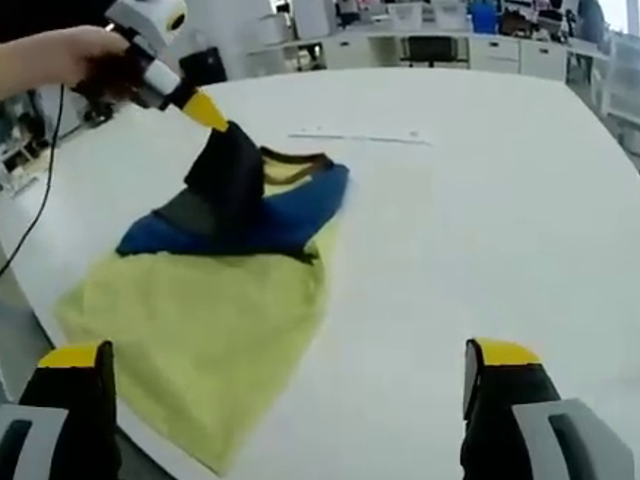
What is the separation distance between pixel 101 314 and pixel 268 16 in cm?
280.7

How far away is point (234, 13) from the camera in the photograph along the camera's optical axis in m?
2.413

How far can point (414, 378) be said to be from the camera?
22.4 centimetres

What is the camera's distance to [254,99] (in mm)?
916

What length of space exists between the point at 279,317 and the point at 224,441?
130 millimetres

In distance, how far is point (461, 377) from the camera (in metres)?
0.215

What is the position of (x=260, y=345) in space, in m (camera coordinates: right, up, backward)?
(-0.052, -0.097, -0.268)

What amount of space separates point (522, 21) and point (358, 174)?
88.64 inches

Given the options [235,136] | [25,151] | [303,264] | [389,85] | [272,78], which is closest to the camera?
[235,136]

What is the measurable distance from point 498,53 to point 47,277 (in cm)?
257.4

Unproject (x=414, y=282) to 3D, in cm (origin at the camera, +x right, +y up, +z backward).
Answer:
(9.4, -4.3, -29.8)

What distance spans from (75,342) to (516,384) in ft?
1.404

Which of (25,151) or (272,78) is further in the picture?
(25,151)

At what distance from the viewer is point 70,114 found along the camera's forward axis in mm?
4212

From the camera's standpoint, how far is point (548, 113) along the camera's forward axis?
54.0 centimetres

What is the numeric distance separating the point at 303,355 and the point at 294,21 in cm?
270.0

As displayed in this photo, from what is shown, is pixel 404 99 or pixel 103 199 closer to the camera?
pixel 103 199

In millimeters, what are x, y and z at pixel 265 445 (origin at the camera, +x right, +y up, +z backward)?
(-37, -161, -199)

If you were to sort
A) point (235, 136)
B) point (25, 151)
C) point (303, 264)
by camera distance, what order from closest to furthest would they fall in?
1. point (235, 136)
2. point (303, 264)
3. point (25, 151)

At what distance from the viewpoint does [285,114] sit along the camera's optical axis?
0.740 metres

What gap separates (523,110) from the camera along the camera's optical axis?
0.564 metres

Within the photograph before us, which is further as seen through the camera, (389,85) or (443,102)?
(389,85)

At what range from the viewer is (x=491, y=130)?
0.507 metres
